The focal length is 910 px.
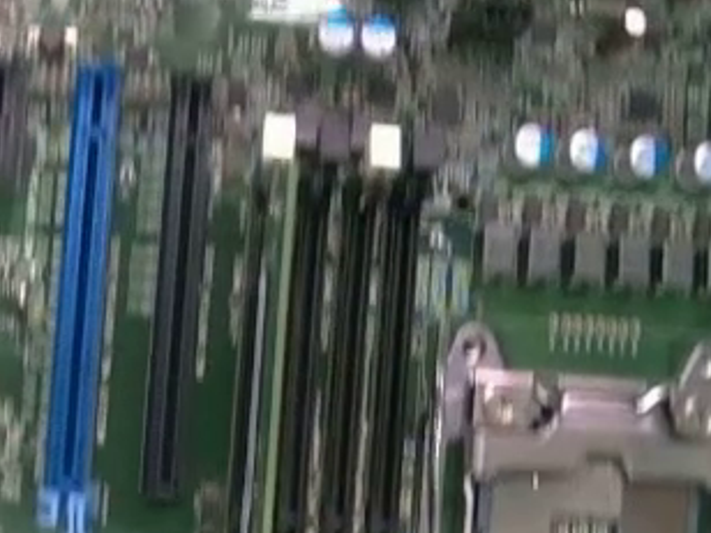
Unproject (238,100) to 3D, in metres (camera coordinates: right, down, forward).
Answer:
(-0.026, -0.037, 0.205)

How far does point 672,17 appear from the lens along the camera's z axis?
0.229m

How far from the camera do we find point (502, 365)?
0.695ft

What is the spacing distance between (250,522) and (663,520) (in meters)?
0.094

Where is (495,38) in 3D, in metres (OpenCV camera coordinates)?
(0.031, -0.052, 0.217)

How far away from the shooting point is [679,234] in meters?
0.225

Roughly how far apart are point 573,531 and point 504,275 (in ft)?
0.196

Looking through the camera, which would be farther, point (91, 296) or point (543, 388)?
point (543, 388)

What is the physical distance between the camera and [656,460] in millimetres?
211

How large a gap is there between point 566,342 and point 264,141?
8.4 centimetres

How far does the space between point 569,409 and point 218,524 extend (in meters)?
0.082

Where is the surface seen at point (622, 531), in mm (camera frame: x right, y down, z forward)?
(60, 60, 213)

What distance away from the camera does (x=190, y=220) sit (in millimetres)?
197

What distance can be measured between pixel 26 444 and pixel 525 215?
0.123 metres

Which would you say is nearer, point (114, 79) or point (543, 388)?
point (114, 79)

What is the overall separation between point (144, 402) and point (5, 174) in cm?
5.8

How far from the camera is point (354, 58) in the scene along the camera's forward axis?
209mm

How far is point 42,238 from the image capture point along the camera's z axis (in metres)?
0.193

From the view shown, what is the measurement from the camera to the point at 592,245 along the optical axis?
0.699 feet

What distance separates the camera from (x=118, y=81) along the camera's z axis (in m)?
0.198
